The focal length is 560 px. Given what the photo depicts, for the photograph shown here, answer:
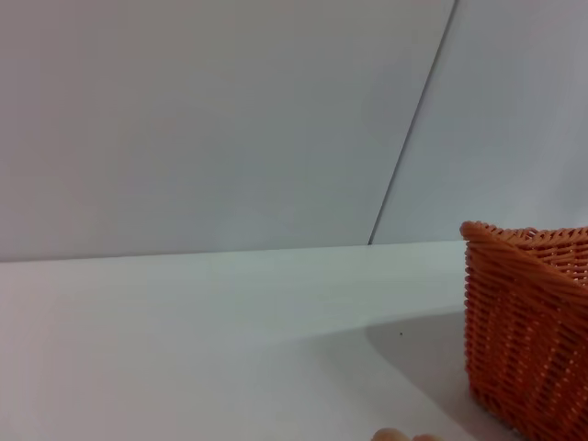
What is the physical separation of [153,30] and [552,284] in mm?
264

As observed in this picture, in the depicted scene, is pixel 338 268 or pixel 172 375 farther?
pixel 338 268

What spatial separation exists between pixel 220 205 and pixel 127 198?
0.071 m

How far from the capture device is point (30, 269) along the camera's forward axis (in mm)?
366

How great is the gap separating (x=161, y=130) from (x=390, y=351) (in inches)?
8.35

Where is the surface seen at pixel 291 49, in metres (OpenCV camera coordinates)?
(0.003, -0.121, 0.391)

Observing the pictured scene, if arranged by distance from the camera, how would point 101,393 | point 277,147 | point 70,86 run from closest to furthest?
point 101,393, point 70,86, point 277,147

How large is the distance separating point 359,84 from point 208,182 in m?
0.139

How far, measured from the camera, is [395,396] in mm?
331

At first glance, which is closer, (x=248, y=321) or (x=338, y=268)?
(x=248, y=321)

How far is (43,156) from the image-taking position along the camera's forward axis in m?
0.347

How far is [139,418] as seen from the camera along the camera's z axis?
269 millimetres

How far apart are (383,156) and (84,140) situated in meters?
0.246

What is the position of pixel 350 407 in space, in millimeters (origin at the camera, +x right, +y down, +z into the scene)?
(35, 103, 312)

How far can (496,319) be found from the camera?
1.002ft

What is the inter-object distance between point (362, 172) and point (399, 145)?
1.58 inches

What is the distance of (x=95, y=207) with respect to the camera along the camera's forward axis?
377 mm

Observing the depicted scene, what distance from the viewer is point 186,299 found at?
0.375 meters

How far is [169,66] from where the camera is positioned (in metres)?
0.357

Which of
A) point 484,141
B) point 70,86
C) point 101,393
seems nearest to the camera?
point 101,393

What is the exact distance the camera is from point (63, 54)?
32.7 centimetres

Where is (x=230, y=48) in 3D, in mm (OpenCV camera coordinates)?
(-38, -115, 370)

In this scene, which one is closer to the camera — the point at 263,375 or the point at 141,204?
the point at 263,375
